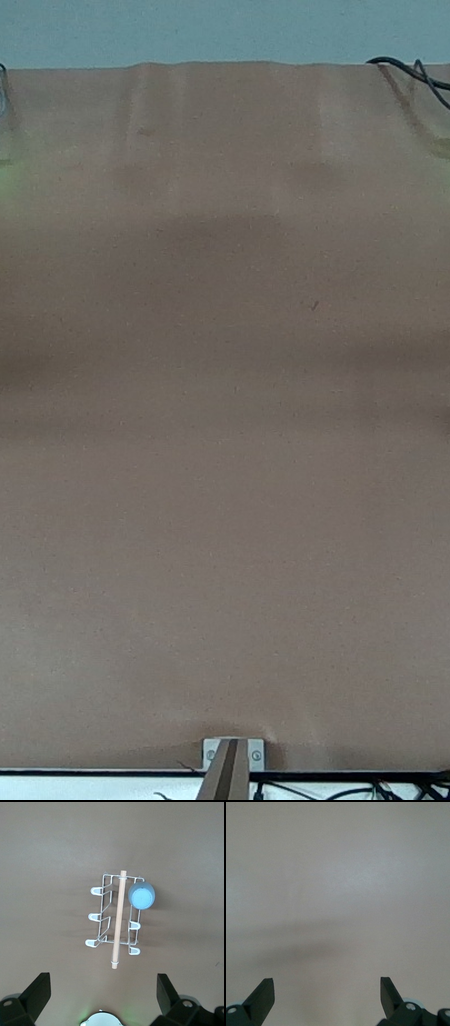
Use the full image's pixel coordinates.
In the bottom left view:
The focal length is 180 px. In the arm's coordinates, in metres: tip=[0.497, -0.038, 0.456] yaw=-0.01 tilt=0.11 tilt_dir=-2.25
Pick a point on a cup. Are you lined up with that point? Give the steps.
Cup: pixel (142, 895)
Spot straight below the gripper: (118, 921)
Error right in the image ≈ 0.057 m
Error up in the image ≈ 0.062 m
Image right, in the arm's axes = (cos(yaw), sin(yaw)) = (cos(-0.01), sin(-0.01)) = (1.000, -0.010)
Image up, in the arm's axes = (-sin(yaw), cos(yaw)) = (0.010, 1.000)
Move = error right × image right + error up × image up = 0.057 × (1.000, -0.010) + 0.062 × (0.010, 1.000) = (0.058, 0.061) m
New position = tip + move = (0.497, -0.038) + (0.058, 0.061) = (0.555, 0.023) m
Length of the move = √(0.058² + 0.061²) = 0.084 m
Lined up (within 0.02 m)? 0.084 ≥ 0.02, so no
